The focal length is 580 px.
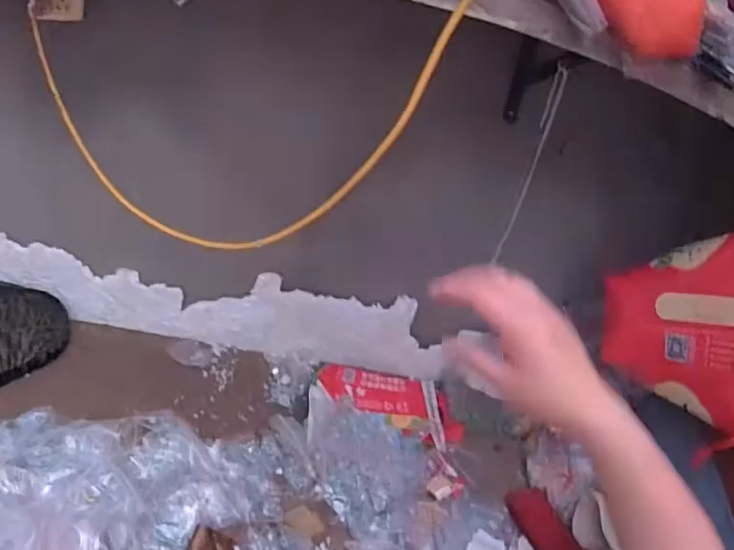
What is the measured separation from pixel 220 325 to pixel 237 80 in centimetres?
50.2

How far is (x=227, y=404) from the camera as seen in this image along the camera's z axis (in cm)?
99.6

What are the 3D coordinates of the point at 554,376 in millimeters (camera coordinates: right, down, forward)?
(137, 66, 394)

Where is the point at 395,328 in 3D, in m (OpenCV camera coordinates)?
(0.057, 0.103, 1.131)

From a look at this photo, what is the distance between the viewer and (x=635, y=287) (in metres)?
0.855

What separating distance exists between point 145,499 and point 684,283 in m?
0.885

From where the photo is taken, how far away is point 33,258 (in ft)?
3.175

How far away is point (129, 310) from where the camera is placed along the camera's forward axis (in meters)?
1.055

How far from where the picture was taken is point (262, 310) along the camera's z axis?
1098mm

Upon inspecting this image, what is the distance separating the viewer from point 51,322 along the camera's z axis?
944 millimetres

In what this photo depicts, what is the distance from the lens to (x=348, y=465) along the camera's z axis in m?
0.955

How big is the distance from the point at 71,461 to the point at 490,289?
27.24 inches

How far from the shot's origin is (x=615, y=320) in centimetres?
89.2

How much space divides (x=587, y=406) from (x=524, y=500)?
71.1 cm

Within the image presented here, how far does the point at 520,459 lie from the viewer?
1.092 m

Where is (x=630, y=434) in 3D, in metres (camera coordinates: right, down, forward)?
(0.195, 0.103, 0.373)
